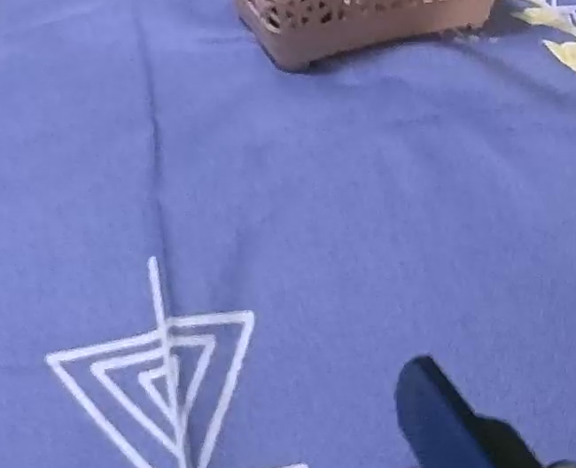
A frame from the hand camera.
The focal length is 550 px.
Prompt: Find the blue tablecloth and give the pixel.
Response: (73, 153)

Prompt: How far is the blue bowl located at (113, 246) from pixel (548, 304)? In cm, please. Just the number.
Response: not found

